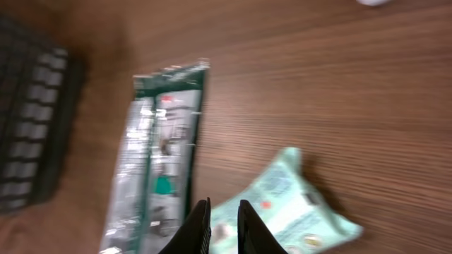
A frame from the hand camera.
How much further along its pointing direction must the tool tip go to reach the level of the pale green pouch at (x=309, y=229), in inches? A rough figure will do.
2

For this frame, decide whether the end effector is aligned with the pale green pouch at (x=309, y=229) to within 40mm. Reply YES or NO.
NO

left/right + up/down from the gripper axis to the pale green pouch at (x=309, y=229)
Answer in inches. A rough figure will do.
right: 3, down: 3

